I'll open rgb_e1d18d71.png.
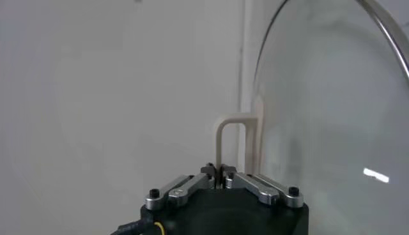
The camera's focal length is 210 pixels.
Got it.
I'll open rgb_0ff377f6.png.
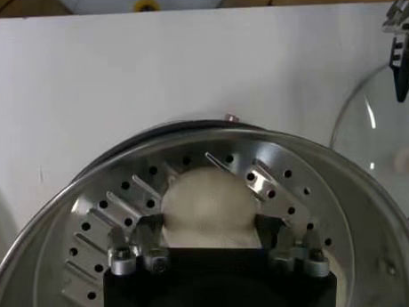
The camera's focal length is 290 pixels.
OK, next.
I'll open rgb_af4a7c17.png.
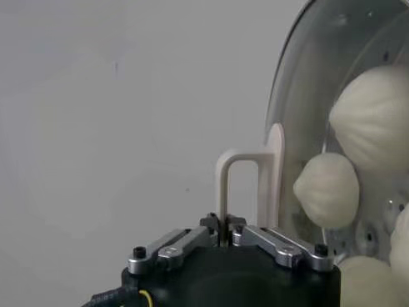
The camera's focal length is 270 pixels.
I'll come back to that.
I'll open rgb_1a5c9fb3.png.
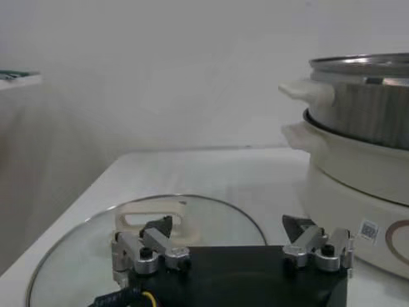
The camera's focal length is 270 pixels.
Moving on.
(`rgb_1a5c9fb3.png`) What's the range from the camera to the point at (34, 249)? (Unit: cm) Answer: 38.2 cm
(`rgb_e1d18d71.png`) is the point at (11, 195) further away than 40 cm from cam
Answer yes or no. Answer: yes
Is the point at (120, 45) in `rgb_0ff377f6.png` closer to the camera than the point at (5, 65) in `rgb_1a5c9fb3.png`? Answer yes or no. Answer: yes
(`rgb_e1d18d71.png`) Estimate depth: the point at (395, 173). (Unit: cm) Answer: 11.6 cm
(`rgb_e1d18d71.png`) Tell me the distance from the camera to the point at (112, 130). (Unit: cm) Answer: 59.7 cm
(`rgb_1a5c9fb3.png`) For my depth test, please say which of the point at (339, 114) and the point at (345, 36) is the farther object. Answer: the point at (345, 36)
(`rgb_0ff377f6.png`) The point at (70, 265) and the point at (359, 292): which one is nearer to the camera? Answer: the point at (70, 265)
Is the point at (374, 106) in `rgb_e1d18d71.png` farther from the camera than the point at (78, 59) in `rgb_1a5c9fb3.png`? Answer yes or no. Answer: no
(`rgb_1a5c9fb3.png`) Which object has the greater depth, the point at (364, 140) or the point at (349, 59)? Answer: the point at (349, 59)
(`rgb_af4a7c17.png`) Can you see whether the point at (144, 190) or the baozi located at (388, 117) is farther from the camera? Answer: the point at (144, 190)
